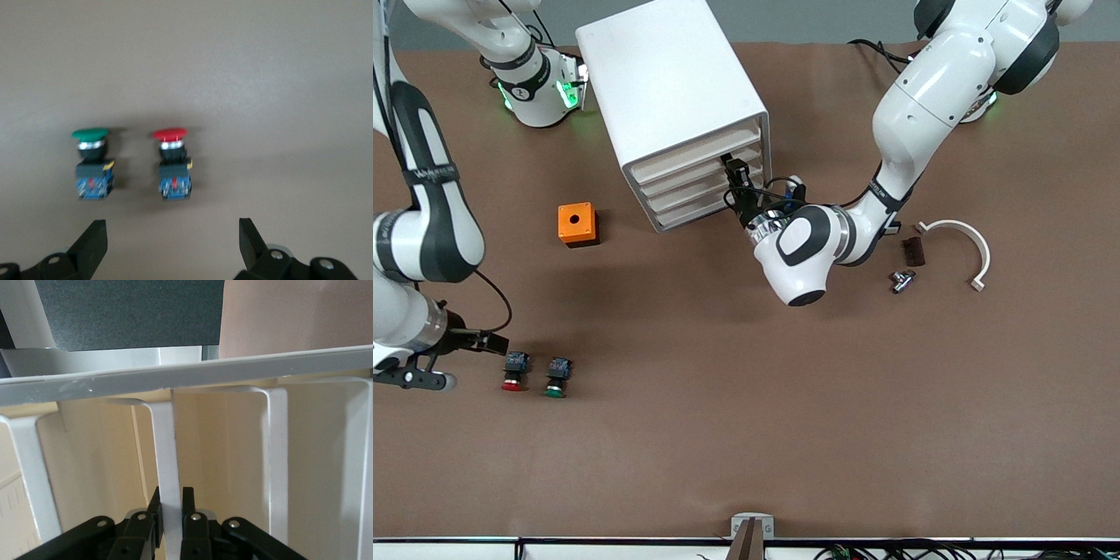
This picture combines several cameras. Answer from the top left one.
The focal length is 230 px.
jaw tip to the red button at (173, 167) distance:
0.095 m.
